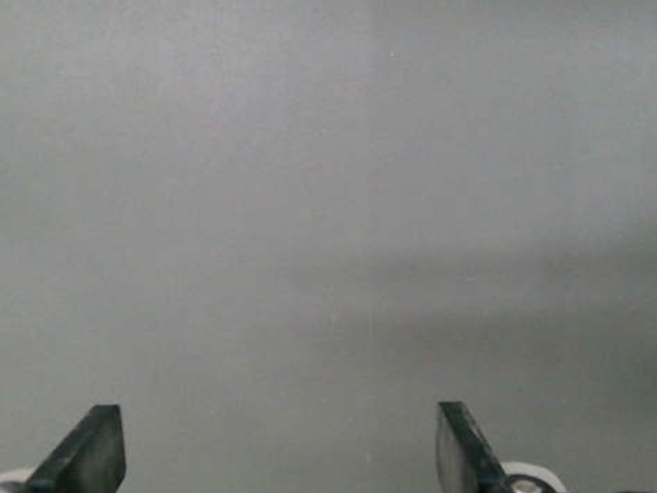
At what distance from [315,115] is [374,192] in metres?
0.10

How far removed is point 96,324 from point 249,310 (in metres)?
0.17

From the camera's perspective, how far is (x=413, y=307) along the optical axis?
610 millimetres

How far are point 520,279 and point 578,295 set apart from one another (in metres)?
0.07

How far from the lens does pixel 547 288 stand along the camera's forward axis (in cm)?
60.9

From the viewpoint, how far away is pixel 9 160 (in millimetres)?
562

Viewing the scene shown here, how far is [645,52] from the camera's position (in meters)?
0.55

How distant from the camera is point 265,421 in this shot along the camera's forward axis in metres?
0.64

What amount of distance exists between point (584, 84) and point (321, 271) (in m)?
0.34

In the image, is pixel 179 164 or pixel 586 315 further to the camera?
pixel 586 315

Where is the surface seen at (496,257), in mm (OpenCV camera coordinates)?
(185, 12, 599)

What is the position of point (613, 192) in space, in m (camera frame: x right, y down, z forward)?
(0.308, -0.059, 0.586)

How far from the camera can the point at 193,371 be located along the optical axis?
2.039ft

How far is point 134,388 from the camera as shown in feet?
2.05

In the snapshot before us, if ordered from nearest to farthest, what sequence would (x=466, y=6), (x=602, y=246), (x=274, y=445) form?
1. (x=466, y=6)
2. (x=602, y=246)
3. (x=274, y=445)

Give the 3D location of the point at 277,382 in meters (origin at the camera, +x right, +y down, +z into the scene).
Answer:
(-0.060, 0.158, 0.627)

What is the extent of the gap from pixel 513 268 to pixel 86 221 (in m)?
0.47

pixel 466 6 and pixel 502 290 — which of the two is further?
pixel 502 290

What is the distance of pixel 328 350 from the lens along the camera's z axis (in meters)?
0.62

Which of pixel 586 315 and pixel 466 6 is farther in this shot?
pixel 586 315

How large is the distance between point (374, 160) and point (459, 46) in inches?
5.65

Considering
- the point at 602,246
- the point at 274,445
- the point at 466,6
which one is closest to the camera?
the point at 466,6

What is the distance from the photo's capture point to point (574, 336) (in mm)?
623
